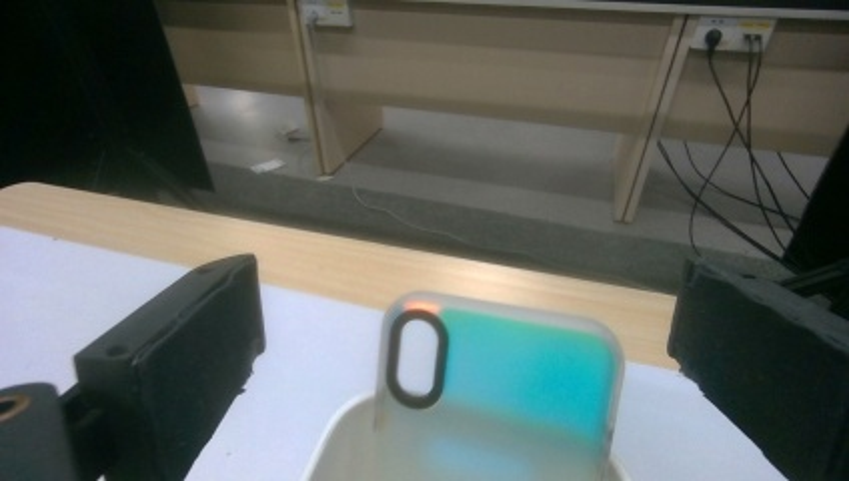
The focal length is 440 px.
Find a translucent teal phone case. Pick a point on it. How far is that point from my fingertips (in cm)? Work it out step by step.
Where the fingertips would meet: at (458, 266), depth ≈ 11.2 cm
Translucent teal phone case: at (499, 413), depth ≈ 14.0 cm
Forward = object depth - fingertip depth = 14.0 - 11.2 = 2.8 cm
Right of the fingertips ≈ 1.5 cm
Down from the fingertips ≈ 4.9 cm
Total distance = √(forward² + right² + down²) = √(2.8² + 1.5² + 4.9²) = 5.8 cm
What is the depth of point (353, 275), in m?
0.381
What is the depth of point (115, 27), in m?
1.136
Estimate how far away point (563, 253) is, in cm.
144.2
